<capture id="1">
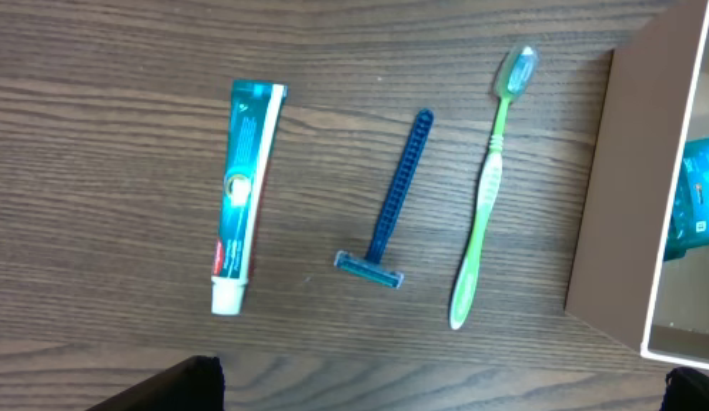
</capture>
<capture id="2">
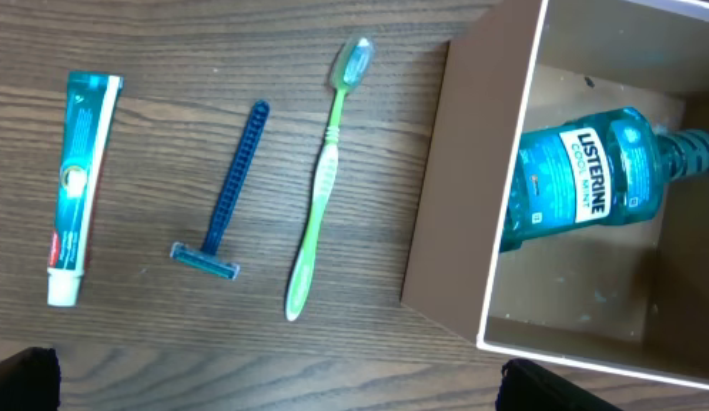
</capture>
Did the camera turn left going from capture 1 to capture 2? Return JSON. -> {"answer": "no"}
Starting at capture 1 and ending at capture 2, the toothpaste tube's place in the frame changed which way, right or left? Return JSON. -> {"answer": "left"}
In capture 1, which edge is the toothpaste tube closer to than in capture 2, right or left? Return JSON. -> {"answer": "right"}
